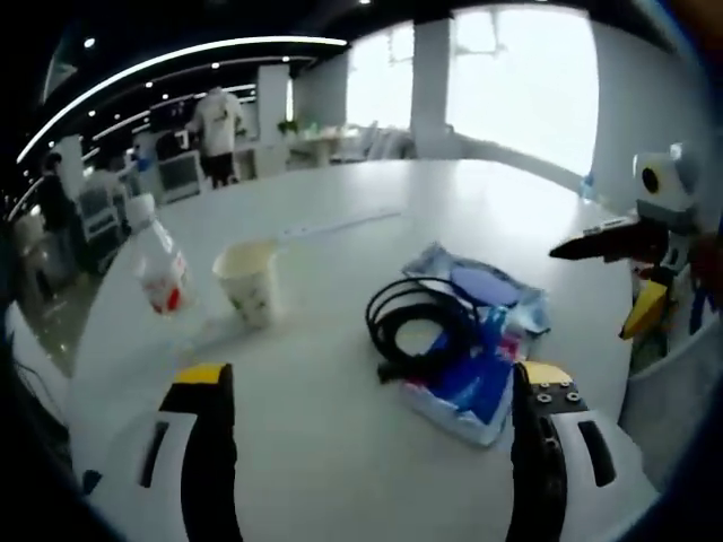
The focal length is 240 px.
The spot at [342, 63] is at a depth of 134.1 inches.
The coil at [424, 329] is at a depth of 10.2 inches.
The spot at [409, 455] is at a depth of 5.6 inches.
The spot at [531, 94] is at a depth of 55.4 inches.
The spot at [206, 172] is at a depth of 72.8 inches.
The spot at [529, 150] is at a depth of 66.6 inches.
In this photo, of the spot at [450, 398] and the spot at [539, 233], the more distant one is the spot at [539, 233].
